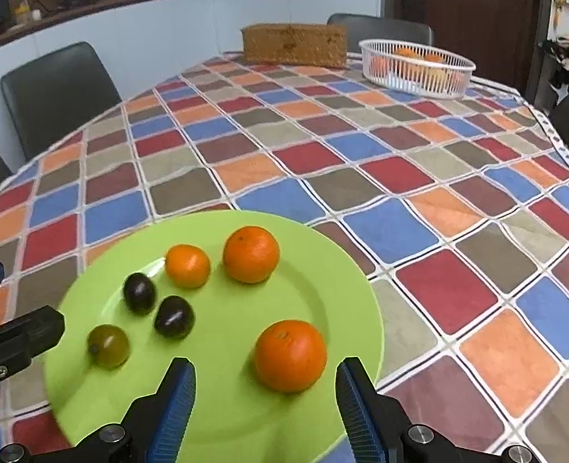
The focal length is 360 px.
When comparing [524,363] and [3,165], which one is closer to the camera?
[524,363]

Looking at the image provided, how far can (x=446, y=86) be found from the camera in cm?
63.7

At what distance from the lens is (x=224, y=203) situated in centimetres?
34.3

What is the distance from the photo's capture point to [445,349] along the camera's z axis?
8.36 inches

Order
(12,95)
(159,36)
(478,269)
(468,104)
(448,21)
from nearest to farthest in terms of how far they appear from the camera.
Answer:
(478,269) < (468,104) < (12,95) < (159,36) < (448,21)

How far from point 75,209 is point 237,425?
30.5 cm

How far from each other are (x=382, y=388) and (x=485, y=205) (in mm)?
253

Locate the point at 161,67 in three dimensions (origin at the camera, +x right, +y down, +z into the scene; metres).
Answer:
(-0.537, -0.750, 1.413)

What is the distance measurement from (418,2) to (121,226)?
2221 mm

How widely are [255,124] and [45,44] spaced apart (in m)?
0.908

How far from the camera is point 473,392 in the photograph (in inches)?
7.29

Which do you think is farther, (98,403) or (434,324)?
(434,324)

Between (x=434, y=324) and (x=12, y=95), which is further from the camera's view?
(x=12, y=95)

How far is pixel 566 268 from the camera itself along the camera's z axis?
0.270m

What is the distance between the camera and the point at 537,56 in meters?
1.508

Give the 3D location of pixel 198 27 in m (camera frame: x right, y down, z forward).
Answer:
(-0.426, -1.070, 1.594)

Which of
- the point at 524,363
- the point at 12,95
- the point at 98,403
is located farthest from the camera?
the point at 12,95

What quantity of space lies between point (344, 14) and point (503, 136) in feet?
2.714

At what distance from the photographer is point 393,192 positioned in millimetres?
357

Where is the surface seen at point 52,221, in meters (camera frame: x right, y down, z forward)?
(-0.256, -0.017, 0.334)

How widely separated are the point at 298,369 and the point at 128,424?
0.111 meters

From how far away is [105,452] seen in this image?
0.062 metres

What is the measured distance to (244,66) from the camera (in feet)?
2.665
